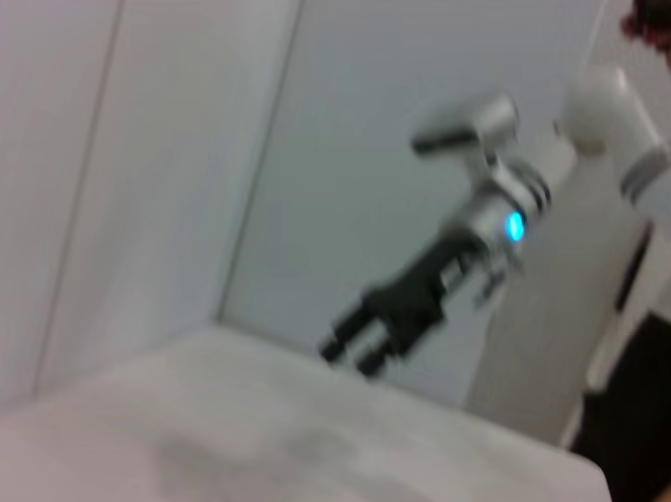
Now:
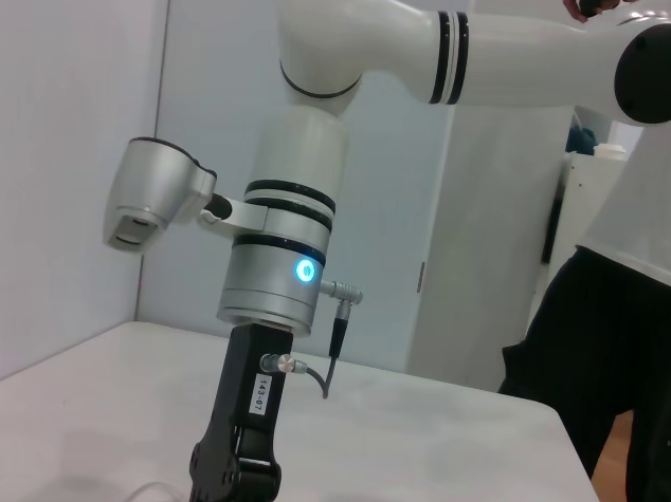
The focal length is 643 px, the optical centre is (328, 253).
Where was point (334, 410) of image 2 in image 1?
[391, 441]
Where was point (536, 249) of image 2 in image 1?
[610, 296]
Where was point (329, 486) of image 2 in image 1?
out of view
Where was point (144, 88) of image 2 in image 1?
[261, 114]
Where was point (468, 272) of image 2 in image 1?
[537, 307]
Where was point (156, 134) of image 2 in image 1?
[263, 155]
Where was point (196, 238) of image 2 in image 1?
[285, 254]
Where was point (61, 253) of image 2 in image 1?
[169, 258]
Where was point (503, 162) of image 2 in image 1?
[590, 204]
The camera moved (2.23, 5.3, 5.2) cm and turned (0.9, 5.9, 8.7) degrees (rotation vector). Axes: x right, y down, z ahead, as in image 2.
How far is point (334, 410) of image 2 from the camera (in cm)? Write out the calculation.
In image 1: (391, 441)
Lens distortion: small
Corrected for the turn = (391, 441) rotated by (-0.9, -5.9, -8.7) degrees = (353, 444)
Parallax in y = 444 − 410 = 34 px
Pixels from centre = 444 − 253 = 191 px
Depth = (focal length × move down − pixels from centre × move ahead) / parallax = (643 × 5.3 − 191 × 5.2) / 34 = (3407.9 − 993.2) / 34 = 2414.7 / 34 = 71.0 cm
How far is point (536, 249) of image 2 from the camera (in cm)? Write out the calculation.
In image 1: (610, 296)
Lens distortion: small
Corrected for the turn = (610, 296) rotated by (-0.9, -5.9, -8.7) degrees = (538, 268)
Parallax in y = 268 − 249 = 19 px
Pixels from centre = 268 − 253 = 15 px
Depth = (focal length × move down − pixels from centre × move ahead) / parallax = (643 × 5.3 − 15 × 5.2) / 19 = (3407.9 − 78) / 19 = 3329.9 / 19 = 175.3 cm
